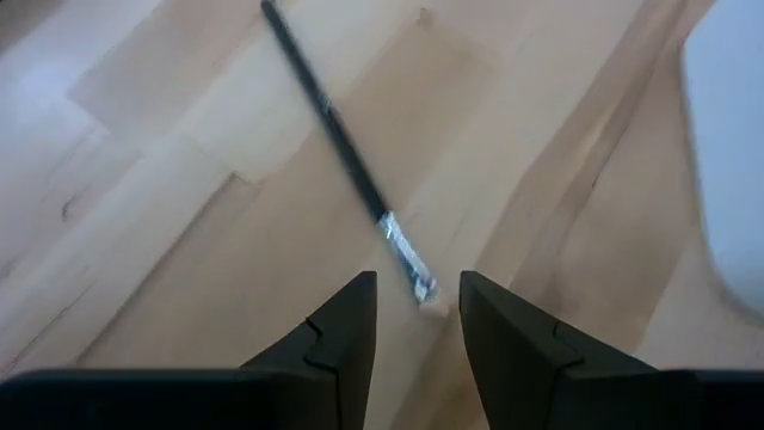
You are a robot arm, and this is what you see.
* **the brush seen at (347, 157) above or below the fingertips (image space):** Above.
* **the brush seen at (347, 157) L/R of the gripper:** Left.
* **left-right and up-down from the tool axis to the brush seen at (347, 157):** Left 24 millimetres, up 29 millimetres.
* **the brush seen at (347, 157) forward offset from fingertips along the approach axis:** 41 millimetres.
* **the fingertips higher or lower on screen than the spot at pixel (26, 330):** Higher.
